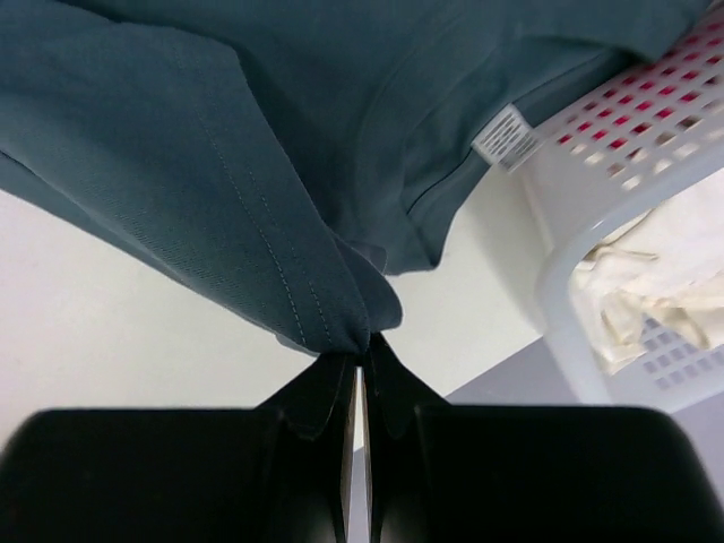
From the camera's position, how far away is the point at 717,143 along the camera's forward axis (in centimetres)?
15.3

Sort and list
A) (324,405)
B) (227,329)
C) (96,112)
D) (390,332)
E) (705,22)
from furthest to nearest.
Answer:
1. (390,332)
2. (227,329)
3. (705,22)
4. (96,112)
5. (324,405)

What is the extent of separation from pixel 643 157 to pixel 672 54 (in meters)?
0.071

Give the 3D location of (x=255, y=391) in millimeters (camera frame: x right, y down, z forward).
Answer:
(-85, 101, 368)

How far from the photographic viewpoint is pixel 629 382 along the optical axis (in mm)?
334

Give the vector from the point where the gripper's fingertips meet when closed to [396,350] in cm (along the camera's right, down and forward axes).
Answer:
(3.2, 4.7, 22.5)

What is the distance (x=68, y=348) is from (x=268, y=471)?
0.308 meters

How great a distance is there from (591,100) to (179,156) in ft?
0.636

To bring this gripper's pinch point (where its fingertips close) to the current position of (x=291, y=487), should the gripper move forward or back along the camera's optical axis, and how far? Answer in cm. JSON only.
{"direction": "back", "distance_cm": 10.8}

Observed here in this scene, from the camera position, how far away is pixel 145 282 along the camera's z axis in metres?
0.258

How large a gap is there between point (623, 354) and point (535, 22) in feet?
0.787

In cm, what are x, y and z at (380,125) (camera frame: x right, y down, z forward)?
(1.1, -6.9, 21.4)

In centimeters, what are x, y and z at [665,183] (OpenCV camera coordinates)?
(10.7, -3.0, 15.4)

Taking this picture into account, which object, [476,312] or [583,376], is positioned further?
[476,312]

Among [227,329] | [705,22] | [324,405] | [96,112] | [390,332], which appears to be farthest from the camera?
[390,332]

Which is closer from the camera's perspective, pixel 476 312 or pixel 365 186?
pixel 365 186

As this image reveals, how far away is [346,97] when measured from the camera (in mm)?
204

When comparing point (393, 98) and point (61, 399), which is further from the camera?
point (61, 399)

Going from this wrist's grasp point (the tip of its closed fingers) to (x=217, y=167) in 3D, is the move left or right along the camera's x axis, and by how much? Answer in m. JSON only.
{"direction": "left", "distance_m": 0.047}

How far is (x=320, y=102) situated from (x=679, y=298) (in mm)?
287

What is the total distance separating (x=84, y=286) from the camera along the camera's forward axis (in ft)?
0.821

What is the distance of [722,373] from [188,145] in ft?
1.277

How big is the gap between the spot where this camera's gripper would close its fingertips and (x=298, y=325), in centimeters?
2.6

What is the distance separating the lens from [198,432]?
0.033 m

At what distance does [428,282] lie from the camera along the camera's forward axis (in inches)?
12.66

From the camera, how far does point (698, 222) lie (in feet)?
0.810

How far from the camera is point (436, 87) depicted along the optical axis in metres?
0.209
